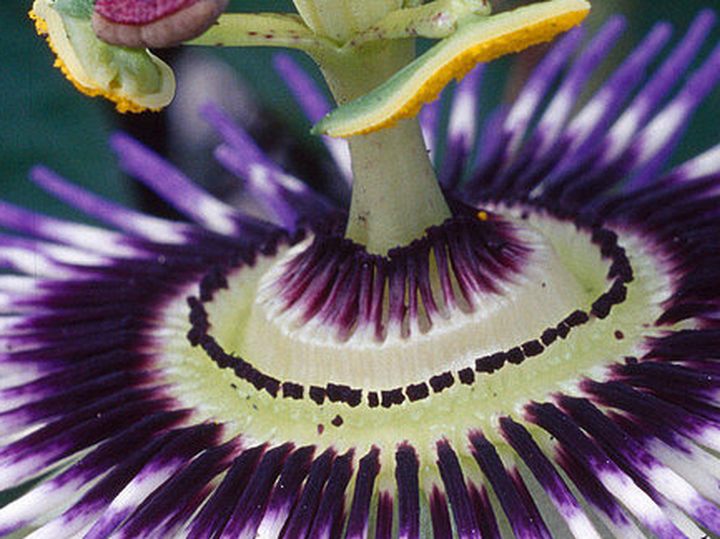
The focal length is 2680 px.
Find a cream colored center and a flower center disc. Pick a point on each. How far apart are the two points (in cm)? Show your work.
Cream colored center: at (413, 333), depth ≈ 11.8 cm
Flower center disc: at (408, 328), depth ≈ 11.8 cm
Offset in the image plane ≈ 0.0 cm
Depth offset = 11.8 - 11.8 = 0.0 cm
Straight-line distance = √(offset in the image plane² + depth offset²) = √(0.0² + 0.0²) = 0.0 cm
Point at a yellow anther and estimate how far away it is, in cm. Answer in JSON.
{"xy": [451, 62], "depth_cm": 10.5}
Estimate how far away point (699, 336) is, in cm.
11.7
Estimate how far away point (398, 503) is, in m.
0.11
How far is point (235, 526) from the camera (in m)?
0.11
